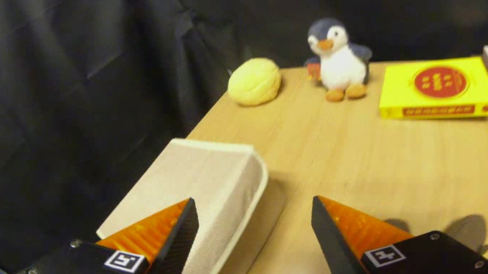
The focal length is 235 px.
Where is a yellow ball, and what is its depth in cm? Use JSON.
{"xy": [254, 82], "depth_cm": 71.0}
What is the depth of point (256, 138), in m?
0.609
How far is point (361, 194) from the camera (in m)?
0.355
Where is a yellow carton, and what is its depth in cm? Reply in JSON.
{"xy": [437, 88], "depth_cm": 38.9}
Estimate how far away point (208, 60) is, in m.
1.207
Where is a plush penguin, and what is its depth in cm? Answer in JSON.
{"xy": [336, 60], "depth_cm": 58.2}
